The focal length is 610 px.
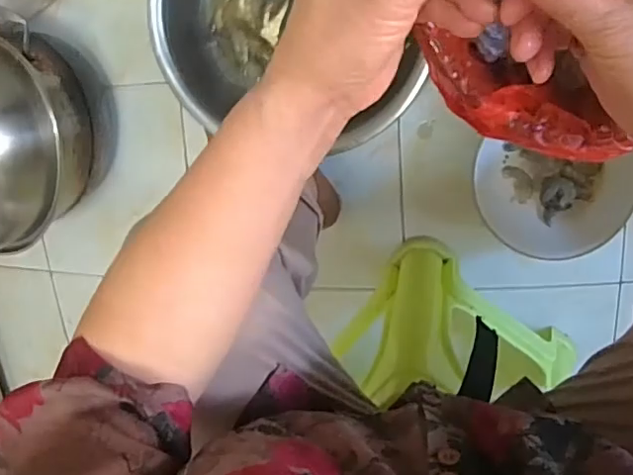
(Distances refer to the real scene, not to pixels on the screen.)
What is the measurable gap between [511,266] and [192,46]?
492mm

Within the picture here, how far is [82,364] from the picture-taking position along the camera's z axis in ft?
1.04

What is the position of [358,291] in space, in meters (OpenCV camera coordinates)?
(0.055, 0.072, 0.811)

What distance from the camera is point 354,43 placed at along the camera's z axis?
0.822 feet

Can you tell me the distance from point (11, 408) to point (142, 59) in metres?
0.65

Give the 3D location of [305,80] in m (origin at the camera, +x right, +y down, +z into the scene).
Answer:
(-0.005, -0.069, 0.262)

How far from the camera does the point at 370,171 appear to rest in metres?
0.77

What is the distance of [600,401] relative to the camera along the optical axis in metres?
0.43

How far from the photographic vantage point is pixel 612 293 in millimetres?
762

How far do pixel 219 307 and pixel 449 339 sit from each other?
1.289 feet

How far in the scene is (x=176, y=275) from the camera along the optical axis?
310mm

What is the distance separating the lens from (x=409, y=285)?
0.72 m

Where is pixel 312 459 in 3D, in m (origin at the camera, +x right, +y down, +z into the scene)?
(-0.004, 0.120, 0.312)

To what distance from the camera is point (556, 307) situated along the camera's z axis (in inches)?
30.59

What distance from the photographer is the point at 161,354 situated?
1.065ft
